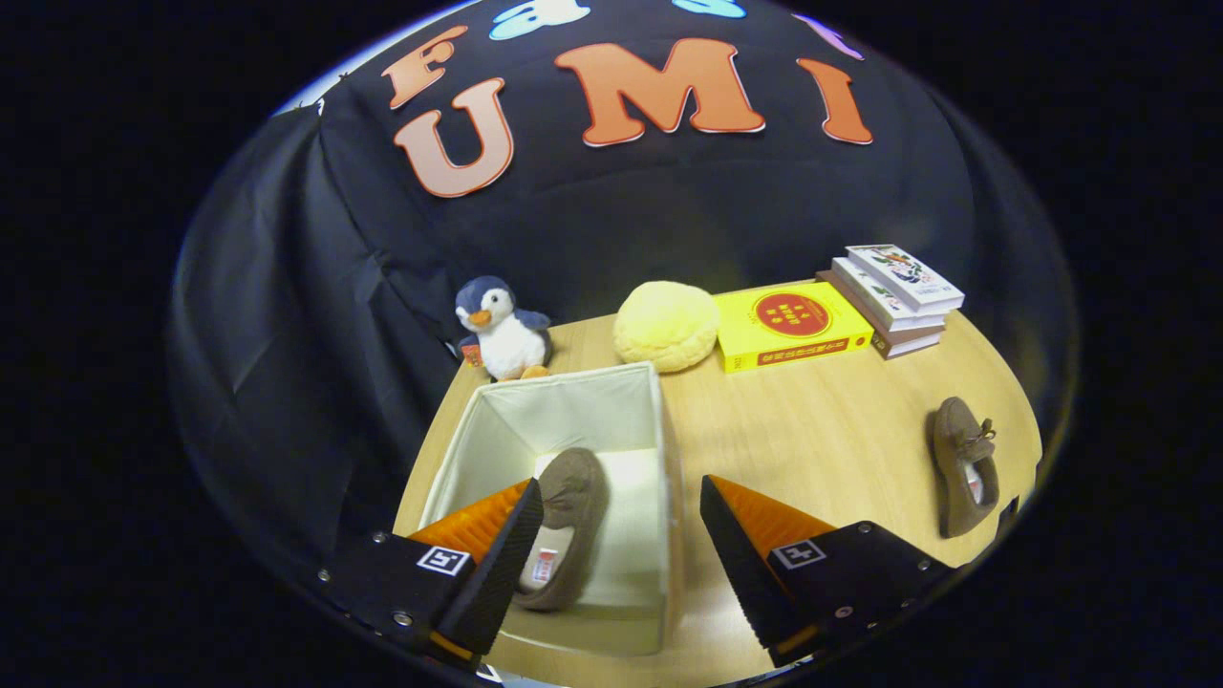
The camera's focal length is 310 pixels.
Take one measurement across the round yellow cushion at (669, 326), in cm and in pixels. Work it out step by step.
True size ≈ 15.2 cm
Edge pixels: (617, 314), (715, 338)
Size in pixels = √((715 - 617)² + (338 - 314)²) = 101 px
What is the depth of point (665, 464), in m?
0.211
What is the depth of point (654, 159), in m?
0.487
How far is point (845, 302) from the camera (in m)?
0.461
